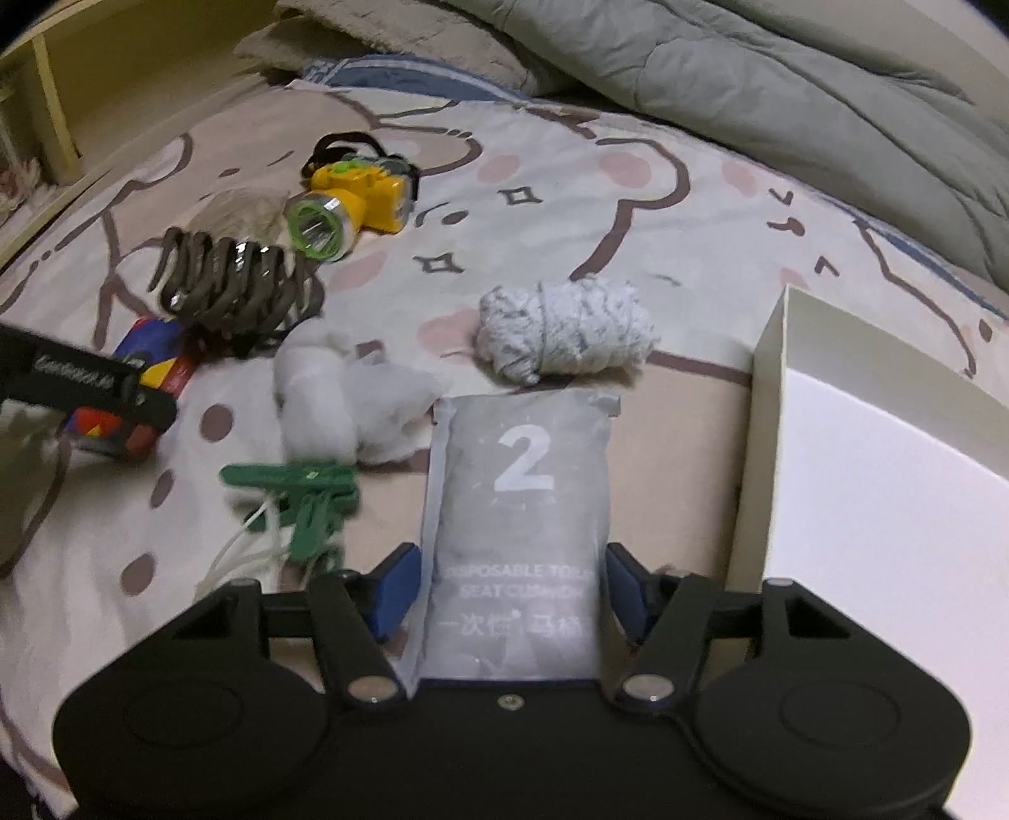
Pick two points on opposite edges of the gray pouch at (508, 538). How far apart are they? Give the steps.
Actual span ~ 5.8 cm
Endpoints: (421, 531), (604, 546)
Span in the image = sqrt((604 - 421)**2 + (546 - 531)**2) = 184 px
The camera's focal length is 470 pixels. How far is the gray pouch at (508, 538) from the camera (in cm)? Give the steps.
Depth = focal length * actual span / span in the image = 470 * 5.8 / 184 = 14.8 cm
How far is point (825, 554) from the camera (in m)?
0.170
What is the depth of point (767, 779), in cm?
3.5
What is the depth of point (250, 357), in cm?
21.7
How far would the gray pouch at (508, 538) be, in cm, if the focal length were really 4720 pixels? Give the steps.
Depth = focal length * actual span / span in the image = 4720 * 5.8 / 184 = 148.8 cm
